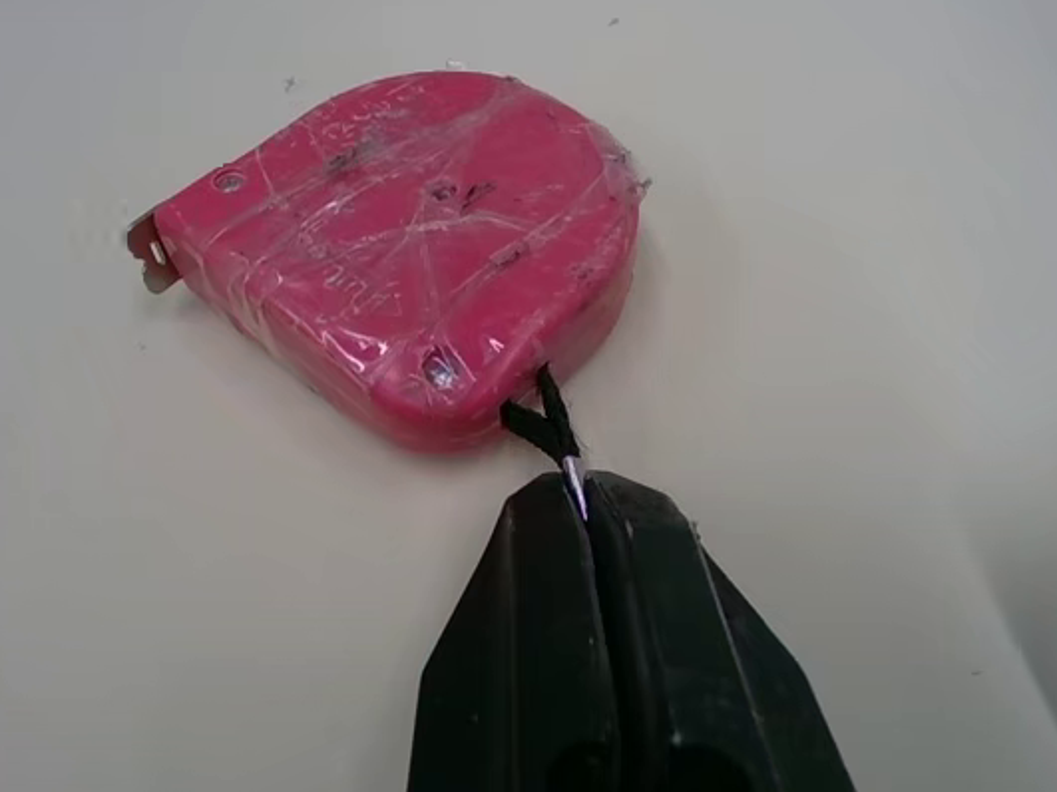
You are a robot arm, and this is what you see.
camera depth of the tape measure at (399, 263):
108 millimetres
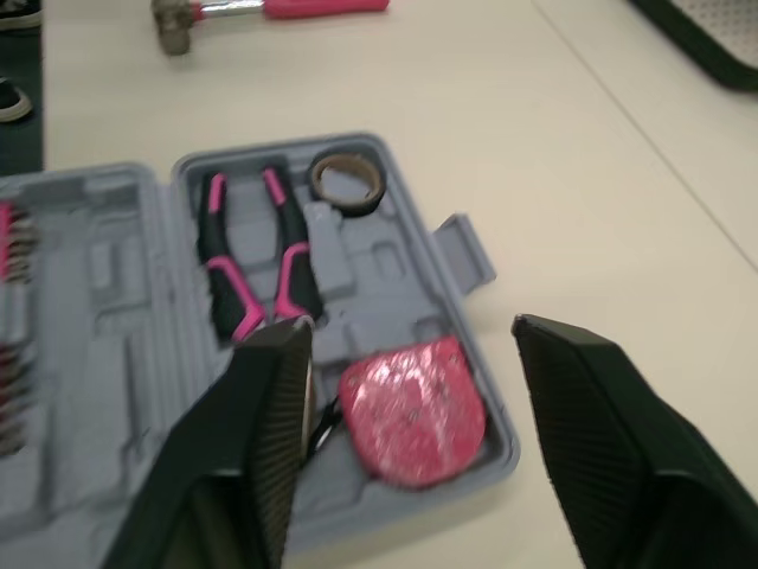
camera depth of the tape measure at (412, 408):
199 millimetres
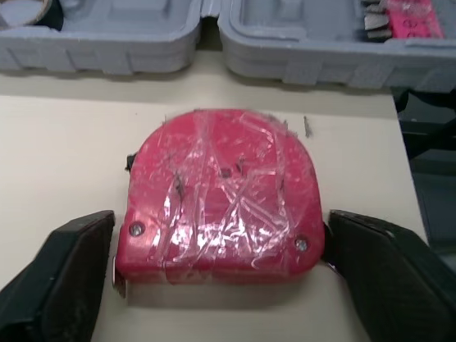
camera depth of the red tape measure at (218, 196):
89 millimetres
